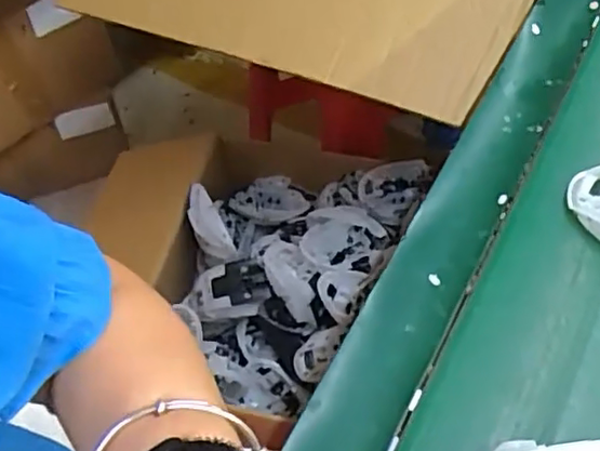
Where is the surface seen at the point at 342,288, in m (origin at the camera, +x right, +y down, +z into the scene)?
(0.050, 0.071, 0.757)

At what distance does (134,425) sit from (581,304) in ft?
0.891

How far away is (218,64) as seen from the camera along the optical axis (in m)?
1.497

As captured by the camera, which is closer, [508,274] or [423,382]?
[423,382]

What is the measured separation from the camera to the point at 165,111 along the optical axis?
4.925ft

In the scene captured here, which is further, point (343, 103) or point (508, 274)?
point (343, 103)

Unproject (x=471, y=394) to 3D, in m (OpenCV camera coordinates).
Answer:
(0.097, 0.095, 0.370)

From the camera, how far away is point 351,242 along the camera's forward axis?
32.39 inches

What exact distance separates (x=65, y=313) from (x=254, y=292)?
0.515m

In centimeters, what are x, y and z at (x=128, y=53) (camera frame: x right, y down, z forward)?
(-38.7, -39.3, 152.7)

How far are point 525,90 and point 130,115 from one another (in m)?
1.195

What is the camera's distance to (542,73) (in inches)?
19.40

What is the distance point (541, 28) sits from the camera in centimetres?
52.6

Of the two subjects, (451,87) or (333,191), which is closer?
(451,87)

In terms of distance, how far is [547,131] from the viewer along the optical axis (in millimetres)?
469

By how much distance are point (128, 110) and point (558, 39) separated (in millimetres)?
1173

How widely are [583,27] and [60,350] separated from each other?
459 mm

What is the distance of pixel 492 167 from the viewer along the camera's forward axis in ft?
1.421

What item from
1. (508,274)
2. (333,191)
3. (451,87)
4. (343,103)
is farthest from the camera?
(343,103)

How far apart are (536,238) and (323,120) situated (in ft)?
3.504

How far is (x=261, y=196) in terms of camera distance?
960mm

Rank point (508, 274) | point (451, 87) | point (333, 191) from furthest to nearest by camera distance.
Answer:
1. point (333, 191)
2. point (451, 87)
3. point (508, 274)

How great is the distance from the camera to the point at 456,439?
1.164 ft
